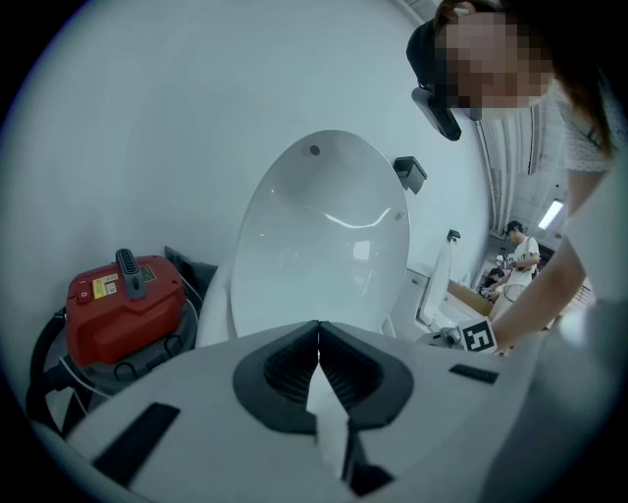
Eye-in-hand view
In the actual world, the raised lid at (324, 237) is how far from point (364, 170)? Round it.
Answer: 15 centimetres.
In the actual world, point (351, 199) is how far from point (433, 206)? Round it.
Answer: 105 centimetres.
In the actual world, point (436, 179) is how far from point (362, 306)? Round it.
Answer: 110 centimetres.
